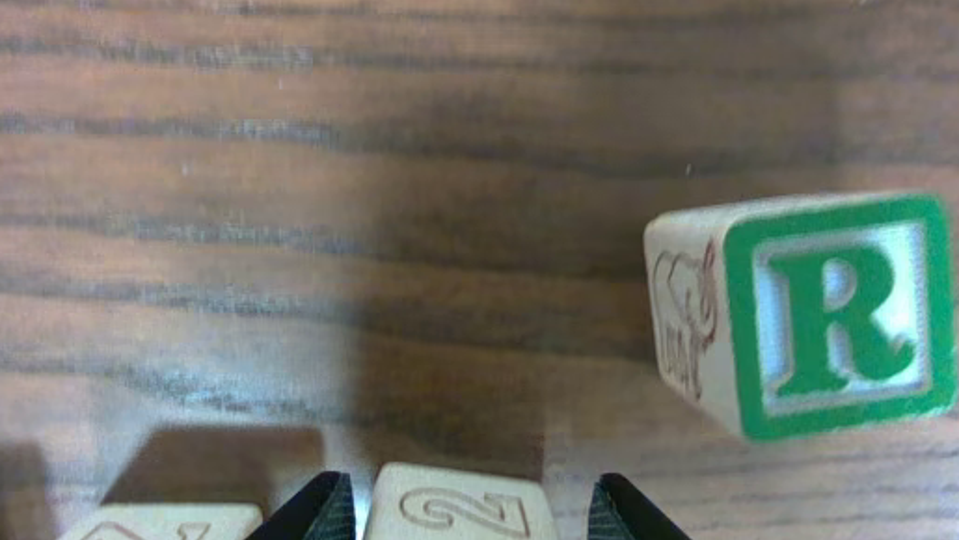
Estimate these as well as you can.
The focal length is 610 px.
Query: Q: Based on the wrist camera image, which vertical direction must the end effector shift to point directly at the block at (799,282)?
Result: Up
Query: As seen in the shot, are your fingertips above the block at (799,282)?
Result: No
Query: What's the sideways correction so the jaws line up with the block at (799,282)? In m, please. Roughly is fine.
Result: Right by 0.04 meters
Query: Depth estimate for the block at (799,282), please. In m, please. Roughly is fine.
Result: 0.08 meters
